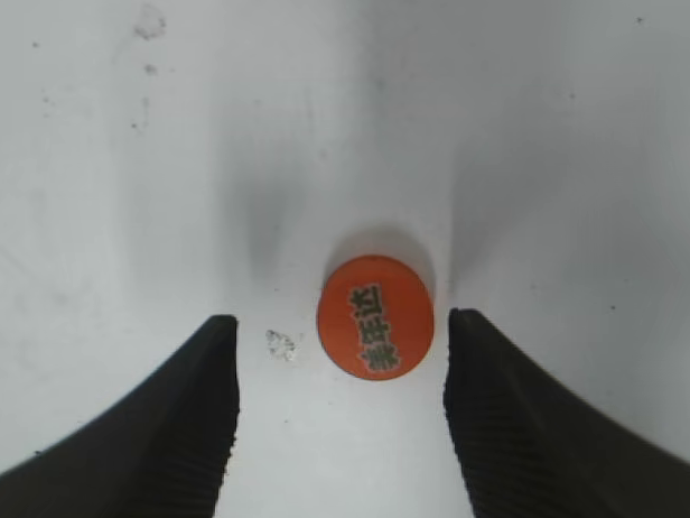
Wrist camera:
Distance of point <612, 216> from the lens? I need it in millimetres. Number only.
130
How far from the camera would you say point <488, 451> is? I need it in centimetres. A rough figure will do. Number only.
9
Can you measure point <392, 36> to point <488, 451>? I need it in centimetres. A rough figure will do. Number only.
9
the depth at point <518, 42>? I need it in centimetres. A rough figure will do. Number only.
12
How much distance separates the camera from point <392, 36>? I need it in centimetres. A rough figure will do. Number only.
12
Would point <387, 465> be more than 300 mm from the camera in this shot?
No
